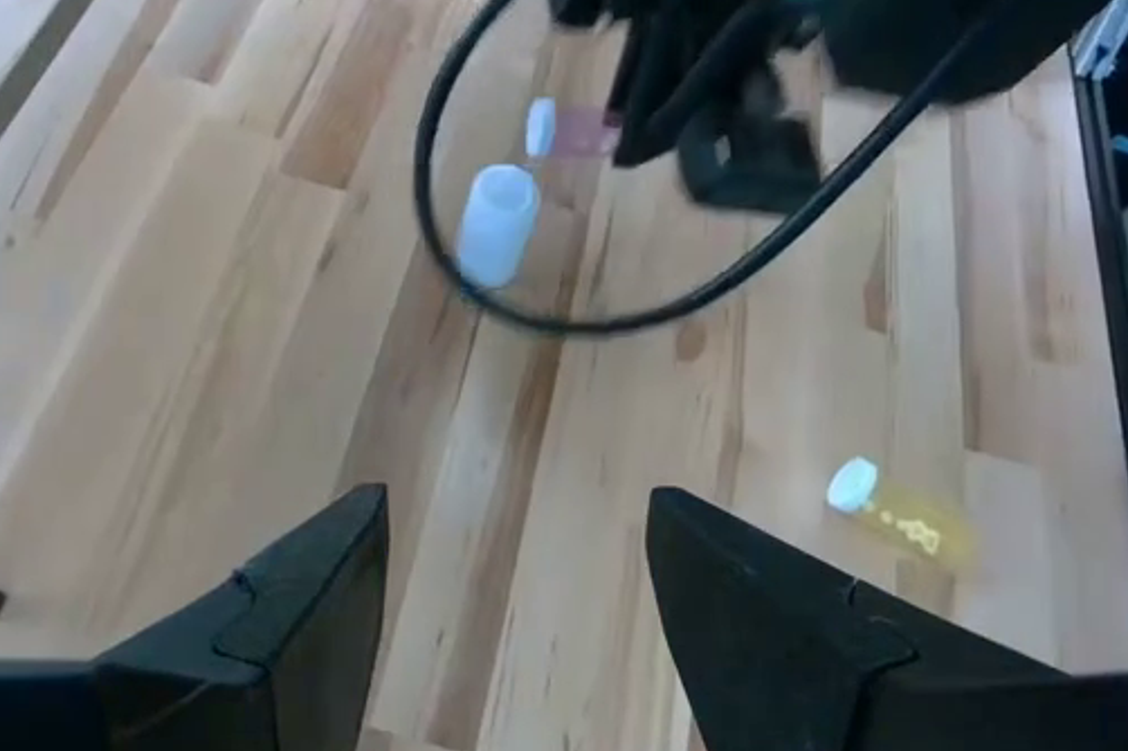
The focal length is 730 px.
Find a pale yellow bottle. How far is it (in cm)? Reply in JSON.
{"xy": [917, 525], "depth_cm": 36.2}
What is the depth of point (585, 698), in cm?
31.0
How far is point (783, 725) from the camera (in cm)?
7.1
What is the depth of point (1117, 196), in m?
0.467
